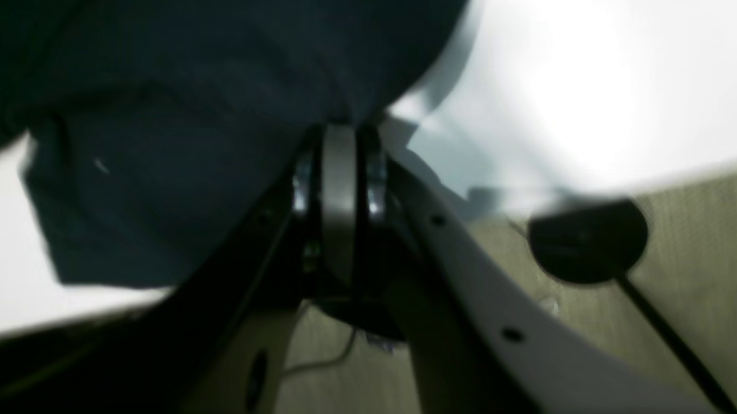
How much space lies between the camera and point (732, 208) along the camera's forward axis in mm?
752

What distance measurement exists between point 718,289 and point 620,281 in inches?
6.72

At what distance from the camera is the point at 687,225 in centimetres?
77.4

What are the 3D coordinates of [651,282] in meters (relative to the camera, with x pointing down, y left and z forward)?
(0.148, -0.555, 0.816)

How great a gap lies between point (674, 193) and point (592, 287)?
0.760ft

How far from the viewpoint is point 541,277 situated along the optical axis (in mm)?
854

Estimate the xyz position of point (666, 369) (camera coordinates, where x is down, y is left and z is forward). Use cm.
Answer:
(33.2, -61.0, 85.7)

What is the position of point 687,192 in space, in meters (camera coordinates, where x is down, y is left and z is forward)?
(-0.028, -0.585, 0.758)

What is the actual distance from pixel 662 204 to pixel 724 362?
0.36 metres

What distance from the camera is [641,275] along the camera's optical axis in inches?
32.15

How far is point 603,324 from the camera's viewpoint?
33.76 inches

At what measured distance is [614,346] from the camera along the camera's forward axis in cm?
86.7

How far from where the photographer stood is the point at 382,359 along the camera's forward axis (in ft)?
3.23

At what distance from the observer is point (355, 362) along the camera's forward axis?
3.290 ft

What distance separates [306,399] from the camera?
106.6cm
